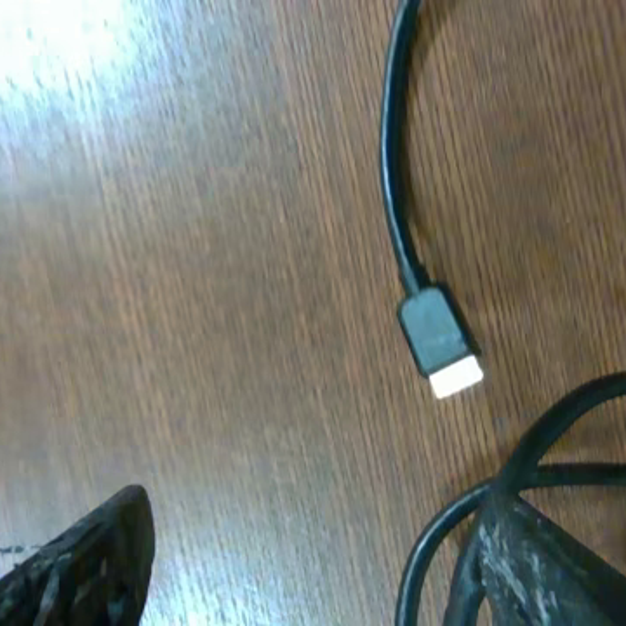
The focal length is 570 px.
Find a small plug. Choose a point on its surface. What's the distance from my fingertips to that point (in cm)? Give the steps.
Where the fingertips would meet: pixel (318, 519), depth ≈ 9.5 cm
Small plug: pixel (439, 339), depth ≈ 14.0 cm
Ahead = object depth − fingertip depth = 14.0 − 9.5 = 4.5 cm
Right of the fingertips ≈ 3.0 cm
Down from the fingertips ≈ -2.8 cm
Total distance = √(ahead² + right² + down²) = √(4.5² + 3.0² + (-2.8)²) = 6.1 cm
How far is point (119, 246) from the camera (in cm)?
18.6
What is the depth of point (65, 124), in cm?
19.0
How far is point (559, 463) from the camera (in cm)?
15.7
